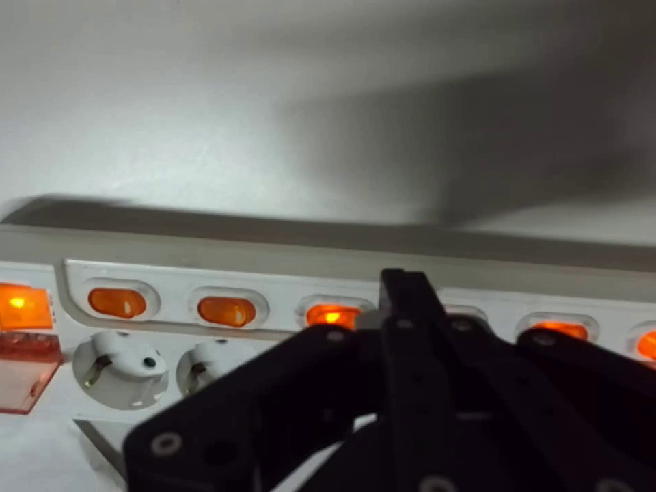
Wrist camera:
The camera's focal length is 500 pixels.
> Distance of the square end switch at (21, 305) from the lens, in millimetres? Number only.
194
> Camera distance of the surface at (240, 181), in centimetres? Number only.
21
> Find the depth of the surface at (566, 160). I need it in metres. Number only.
0.20
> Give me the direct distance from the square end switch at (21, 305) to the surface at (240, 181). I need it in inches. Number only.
4
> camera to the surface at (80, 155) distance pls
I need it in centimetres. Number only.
20
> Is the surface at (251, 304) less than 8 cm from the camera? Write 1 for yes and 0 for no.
0
